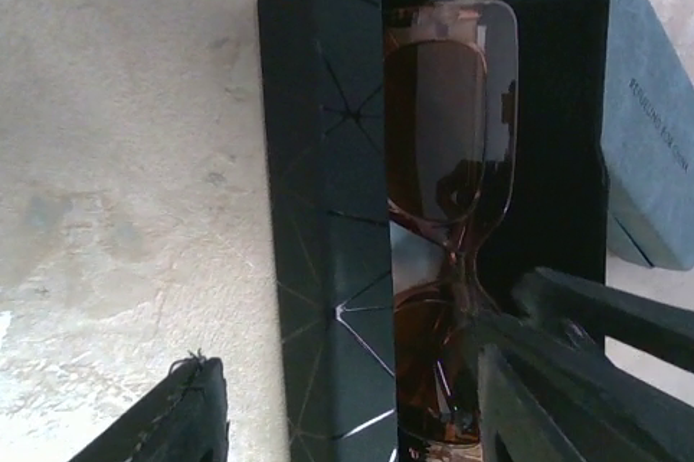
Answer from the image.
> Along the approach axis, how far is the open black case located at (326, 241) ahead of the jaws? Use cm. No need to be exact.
5 centimetres
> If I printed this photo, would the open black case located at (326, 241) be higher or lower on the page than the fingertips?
Higher
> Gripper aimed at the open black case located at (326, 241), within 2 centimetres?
Yes
